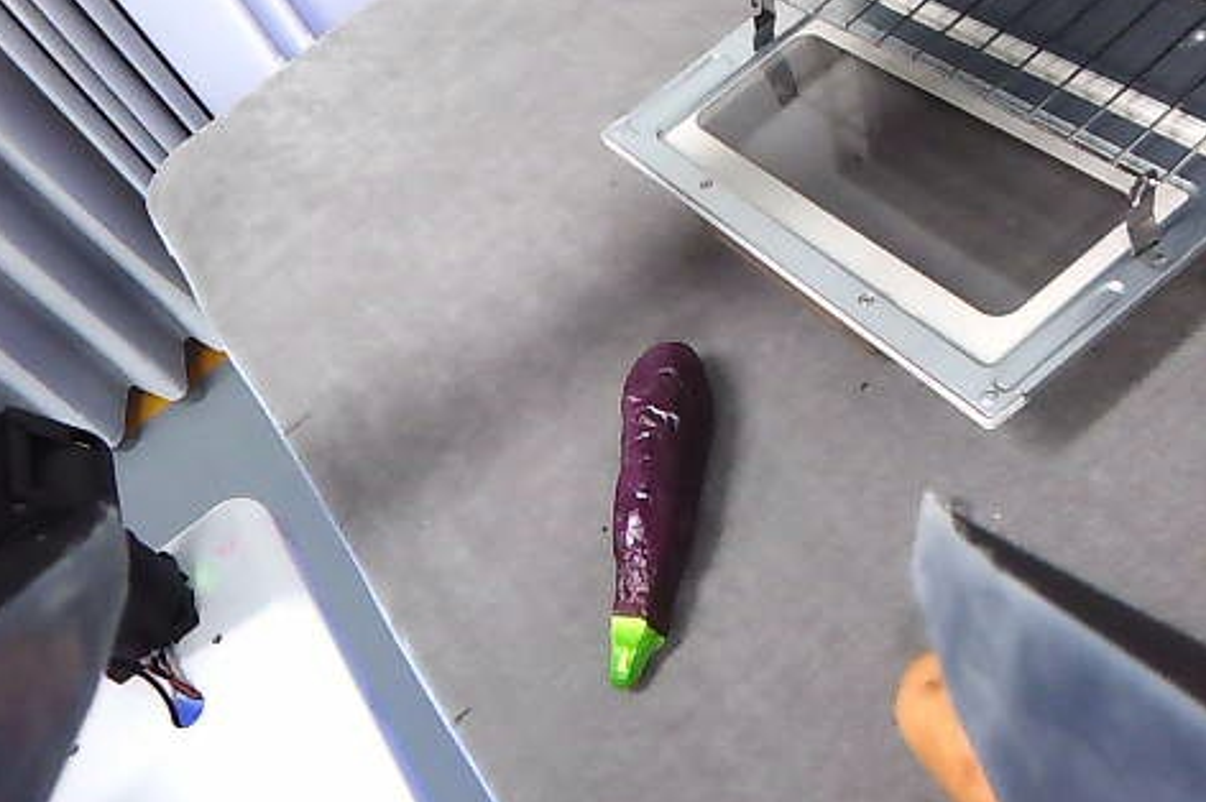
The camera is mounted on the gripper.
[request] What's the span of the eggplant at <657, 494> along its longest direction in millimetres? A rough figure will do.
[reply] 160
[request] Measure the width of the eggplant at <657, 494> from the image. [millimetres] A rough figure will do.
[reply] 40
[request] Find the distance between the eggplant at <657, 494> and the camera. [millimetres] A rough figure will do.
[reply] 529
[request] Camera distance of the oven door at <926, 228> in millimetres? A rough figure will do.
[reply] 594
